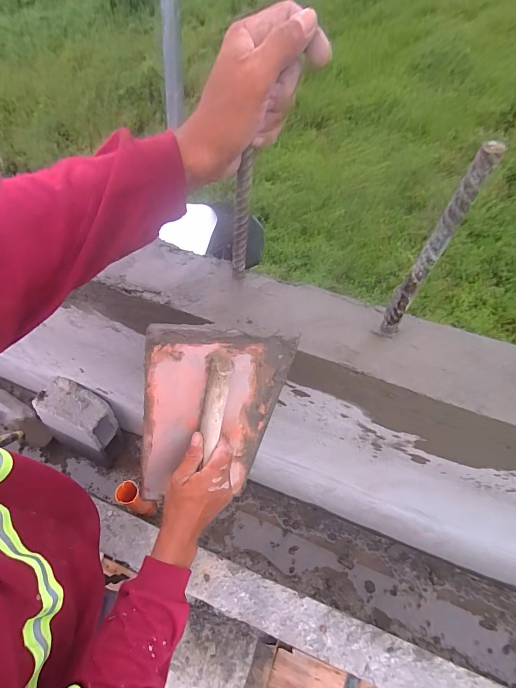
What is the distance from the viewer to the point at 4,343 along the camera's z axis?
1.067 ft

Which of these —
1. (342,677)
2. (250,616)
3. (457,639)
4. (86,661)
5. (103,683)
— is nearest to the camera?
(103,683)

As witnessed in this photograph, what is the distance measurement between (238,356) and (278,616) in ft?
1.827

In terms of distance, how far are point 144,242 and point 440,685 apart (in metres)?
0.860

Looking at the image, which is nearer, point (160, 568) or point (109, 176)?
point (109, 176)

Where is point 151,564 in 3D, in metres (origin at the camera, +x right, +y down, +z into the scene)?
(-0.126, 0.263, 0.357)

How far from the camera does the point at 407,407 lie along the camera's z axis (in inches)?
18.03

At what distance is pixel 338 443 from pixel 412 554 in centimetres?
59.9

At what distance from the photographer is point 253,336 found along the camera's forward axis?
15.16 inches

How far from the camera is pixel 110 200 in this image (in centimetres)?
31.8

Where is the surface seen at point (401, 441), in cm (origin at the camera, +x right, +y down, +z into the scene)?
(20.7, 15.2, 52.6)

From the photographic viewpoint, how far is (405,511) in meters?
0.751

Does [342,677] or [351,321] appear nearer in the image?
[351,321]

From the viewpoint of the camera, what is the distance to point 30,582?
0.274 metres

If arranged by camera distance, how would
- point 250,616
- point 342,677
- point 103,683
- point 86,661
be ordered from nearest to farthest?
point 103,683 < point 86,661 < point 250,616 < point 342,677

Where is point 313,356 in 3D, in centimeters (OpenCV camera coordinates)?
(6.4, 2.3, 44.6)

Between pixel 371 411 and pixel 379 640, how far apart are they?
47.8 cm

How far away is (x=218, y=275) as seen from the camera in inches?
20.08

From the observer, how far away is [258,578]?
63.7 centimetres

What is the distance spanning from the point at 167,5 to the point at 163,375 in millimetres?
988

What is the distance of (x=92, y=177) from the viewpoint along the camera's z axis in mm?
320

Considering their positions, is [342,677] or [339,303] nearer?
[339,303]

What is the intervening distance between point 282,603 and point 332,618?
98 millimetres
